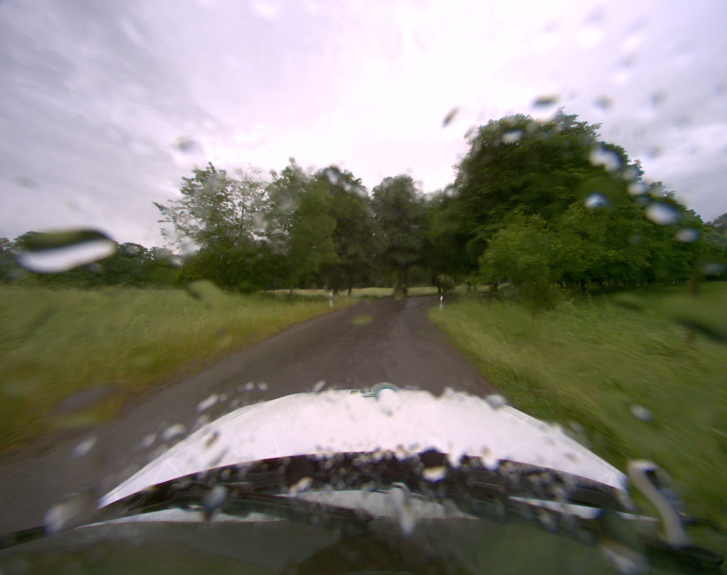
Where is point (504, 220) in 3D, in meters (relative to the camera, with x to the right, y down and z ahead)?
(7.88, -3.76, 15.78)

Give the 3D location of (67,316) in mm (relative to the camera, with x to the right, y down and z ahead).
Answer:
(-5696, 571, 5147)

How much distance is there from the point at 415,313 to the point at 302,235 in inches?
319

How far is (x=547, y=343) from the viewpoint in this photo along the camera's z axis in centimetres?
571

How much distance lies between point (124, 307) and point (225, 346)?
2.83 metres

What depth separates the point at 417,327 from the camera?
10921mm

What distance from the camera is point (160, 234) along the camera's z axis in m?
14.7

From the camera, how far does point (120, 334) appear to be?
199 inches

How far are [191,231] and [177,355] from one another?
14188 millimetres

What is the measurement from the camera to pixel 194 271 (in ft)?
49.7

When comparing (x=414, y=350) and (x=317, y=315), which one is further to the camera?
(x=317, y=315)

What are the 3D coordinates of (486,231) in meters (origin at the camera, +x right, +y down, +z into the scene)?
(6.62, -3.00, 15.31)

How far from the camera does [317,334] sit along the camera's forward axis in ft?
29.0

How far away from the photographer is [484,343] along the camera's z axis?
5451 millimetres

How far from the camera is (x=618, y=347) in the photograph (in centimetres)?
395

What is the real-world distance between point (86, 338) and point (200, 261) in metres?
11.5

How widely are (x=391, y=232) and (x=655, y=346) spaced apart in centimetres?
3243

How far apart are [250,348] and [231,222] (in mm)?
12748

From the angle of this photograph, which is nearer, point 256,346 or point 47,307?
point 47,307

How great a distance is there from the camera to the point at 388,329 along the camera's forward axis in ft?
32.2

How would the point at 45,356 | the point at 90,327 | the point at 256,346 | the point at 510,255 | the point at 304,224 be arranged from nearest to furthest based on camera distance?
1. the point at 45,356
2. the point at 90,327
3. the point at 256,346
4. the point at 510,255
5. the point at 304,224

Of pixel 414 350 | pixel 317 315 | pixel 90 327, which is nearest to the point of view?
pixel 90 327
